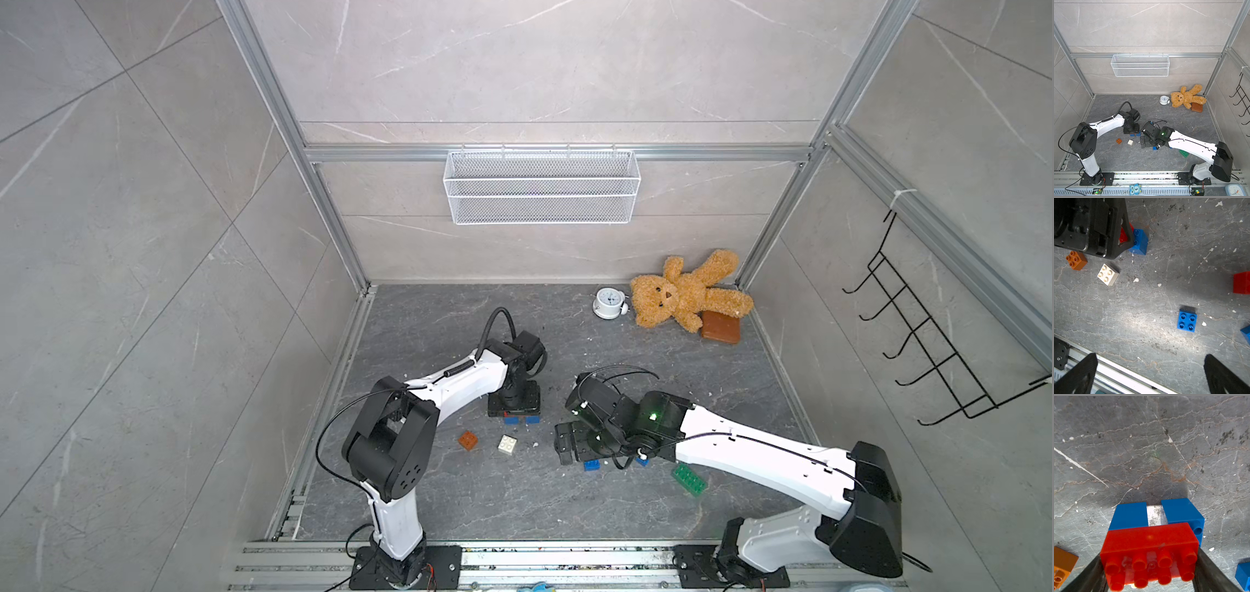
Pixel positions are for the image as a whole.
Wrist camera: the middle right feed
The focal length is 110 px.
How much left-right adjustment before the fingers are lined up with the loose blue brick at (1187, 320)? Tell me briefly.
Close to 6.2 cm right.
Distance from the jaw tips to the loose blue brick at (1187, 320) along the approach axis? Tell me briefly.
The loose blue brick at (1187, 320): 9.9 cm.
